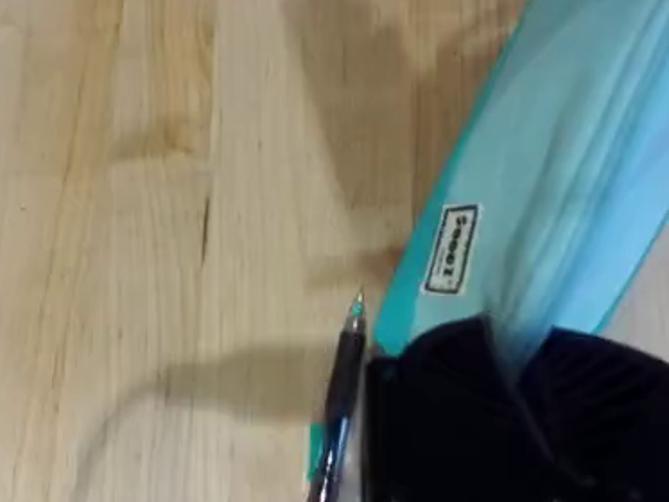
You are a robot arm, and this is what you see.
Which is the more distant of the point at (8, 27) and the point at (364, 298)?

point at (8, 27)

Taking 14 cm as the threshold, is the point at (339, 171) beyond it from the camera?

yes

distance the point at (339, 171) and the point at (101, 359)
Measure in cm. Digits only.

13.0

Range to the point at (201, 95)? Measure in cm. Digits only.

30.6

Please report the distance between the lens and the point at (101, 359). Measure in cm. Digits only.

27.6

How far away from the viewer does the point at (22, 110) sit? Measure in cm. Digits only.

31.1

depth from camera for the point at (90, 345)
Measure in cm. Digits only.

27.8

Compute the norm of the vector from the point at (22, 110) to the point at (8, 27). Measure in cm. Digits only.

4.5

